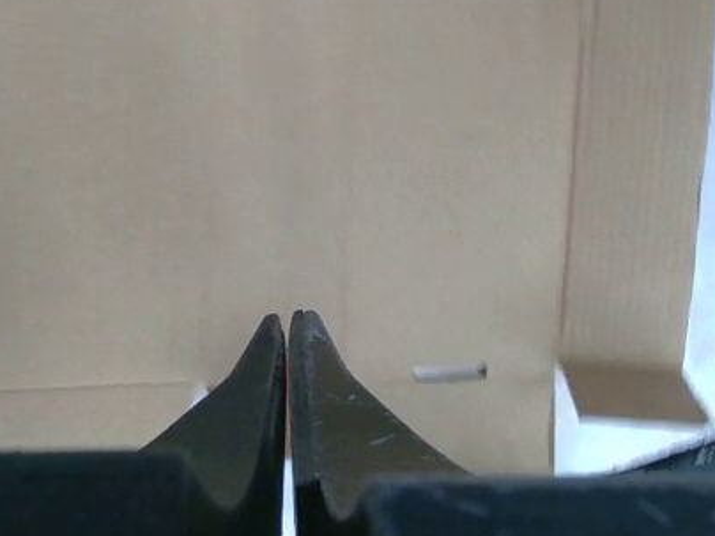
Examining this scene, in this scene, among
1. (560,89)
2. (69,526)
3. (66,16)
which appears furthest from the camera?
(560,89)

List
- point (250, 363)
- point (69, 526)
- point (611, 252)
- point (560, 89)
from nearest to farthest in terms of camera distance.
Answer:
1. point (69, 526)
2. point (250, 363)
3. point (560, 89)
4. point (611, 252)

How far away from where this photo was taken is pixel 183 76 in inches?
9.56

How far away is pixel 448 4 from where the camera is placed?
0.274 meters

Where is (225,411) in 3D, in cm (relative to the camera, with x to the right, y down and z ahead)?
(-1.7, 1.8, 9.6)

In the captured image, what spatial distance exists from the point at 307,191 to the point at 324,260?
2.5 cm

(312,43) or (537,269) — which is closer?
(312,43)

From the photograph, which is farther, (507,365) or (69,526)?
(507,365)

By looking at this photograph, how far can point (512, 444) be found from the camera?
31.6 cm

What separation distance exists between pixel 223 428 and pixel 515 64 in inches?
9.15

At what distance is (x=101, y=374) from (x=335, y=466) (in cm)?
18.8

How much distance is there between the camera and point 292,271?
26.8 centimetres

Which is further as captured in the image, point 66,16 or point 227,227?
point 227,227

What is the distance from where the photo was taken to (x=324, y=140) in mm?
265

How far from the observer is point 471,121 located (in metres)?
0.285

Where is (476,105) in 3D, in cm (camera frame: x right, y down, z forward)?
(4.3, -6.0, 28.5)

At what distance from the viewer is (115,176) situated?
240 millimetres

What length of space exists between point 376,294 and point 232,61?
0.320ft

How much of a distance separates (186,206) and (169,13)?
0.063 m

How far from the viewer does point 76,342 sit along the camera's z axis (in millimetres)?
244

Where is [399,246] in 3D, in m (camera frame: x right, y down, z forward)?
(0.014, -0.008, 0.282)

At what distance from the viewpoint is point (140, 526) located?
0.032 metres
